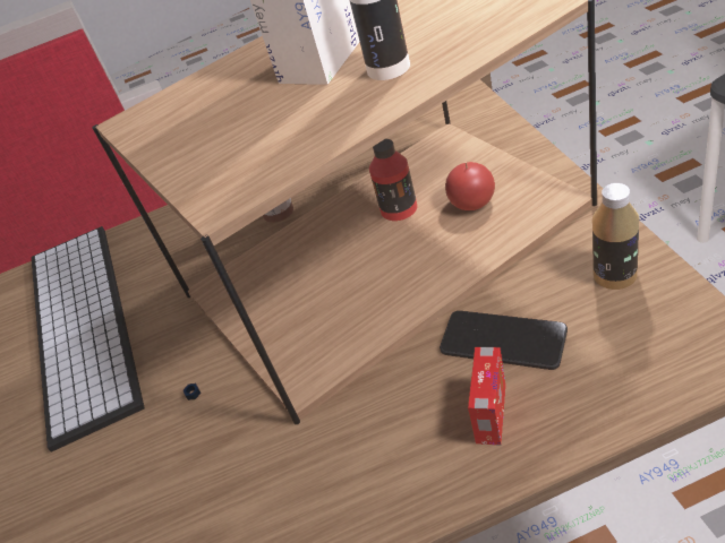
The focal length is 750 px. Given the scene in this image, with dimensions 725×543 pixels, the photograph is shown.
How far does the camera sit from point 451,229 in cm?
107.3

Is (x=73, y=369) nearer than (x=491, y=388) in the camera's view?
No

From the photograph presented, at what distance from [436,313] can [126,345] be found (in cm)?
44.2

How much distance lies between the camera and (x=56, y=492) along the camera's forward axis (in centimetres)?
91.3

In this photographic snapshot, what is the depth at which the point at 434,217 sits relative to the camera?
3.604ft

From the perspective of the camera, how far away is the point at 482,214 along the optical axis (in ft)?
3.544

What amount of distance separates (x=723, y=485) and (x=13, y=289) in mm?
1378

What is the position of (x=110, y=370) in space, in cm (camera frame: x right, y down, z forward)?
(-34.7, 13.6, 101.9)

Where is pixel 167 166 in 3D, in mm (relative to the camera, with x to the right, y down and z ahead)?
(-212, -114, 805)

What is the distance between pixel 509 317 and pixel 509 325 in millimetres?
13

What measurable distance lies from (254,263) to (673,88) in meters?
1.862

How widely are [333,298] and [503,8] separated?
0.428 metres

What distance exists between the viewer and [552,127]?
8.021ft

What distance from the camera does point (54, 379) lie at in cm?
103.1

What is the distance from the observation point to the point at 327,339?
974 millimetres

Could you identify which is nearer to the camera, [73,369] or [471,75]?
[471,75]

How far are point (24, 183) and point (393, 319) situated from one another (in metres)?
1.643

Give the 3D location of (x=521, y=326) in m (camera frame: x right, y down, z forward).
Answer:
(0.196, 0.068, 0.925)

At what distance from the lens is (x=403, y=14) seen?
93.4 cm

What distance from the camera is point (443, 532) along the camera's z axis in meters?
0.767
